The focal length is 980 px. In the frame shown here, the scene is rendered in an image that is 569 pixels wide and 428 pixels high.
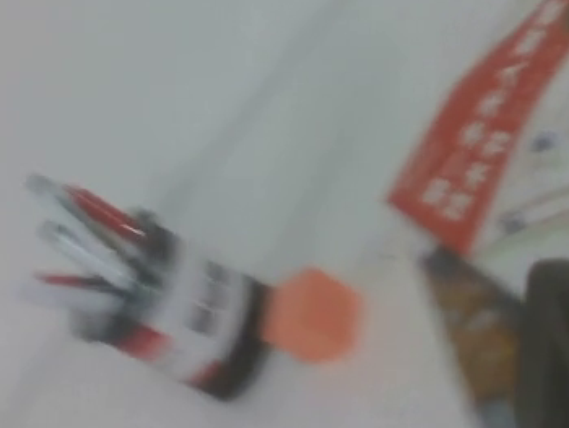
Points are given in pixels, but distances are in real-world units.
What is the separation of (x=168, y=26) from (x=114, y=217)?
25.9 cm

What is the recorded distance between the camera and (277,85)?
83.8 centimetres

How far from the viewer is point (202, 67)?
32.52 inches

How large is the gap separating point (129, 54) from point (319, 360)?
37.1cm

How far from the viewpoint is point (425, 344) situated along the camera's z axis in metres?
0.476

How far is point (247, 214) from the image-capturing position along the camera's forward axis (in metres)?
0.749

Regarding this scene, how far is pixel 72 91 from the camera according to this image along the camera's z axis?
825mm

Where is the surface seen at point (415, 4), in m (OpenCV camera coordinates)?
(0.090, -0.146, 0.683)

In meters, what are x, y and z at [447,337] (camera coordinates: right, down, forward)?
(0.075, 0.057, 0.463)

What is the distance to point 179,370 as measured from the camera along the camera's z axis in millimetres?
610

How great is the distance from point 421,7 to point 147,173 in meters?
0.315

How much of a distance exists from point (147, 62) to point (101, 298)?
284 mm

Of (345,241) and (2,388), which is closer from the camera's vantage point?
(345,241)

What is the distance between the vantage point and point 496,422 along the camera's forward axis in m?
0.411

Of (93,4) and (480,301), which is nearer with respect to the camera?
(480,301)

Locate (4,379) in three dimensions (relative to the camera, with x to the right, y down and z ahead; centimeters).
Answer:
(-28.3, 16.8, 98.8)

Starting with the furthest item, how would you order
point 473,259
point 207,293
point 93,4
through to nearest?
point 93,4, point 207,293, point 473,259

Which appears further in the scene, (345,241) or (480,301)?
(345,241)

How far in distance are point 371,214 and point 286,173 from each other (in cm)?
15.3

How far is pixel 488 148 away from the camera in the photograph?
0.468 m

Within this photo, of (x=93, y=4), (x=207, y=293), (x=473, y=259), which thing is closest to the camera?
(x=473, y=259)

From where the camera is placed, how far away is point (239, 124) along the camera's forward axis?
0.855 meters

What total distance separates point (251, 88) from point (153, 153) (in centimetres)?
10.7
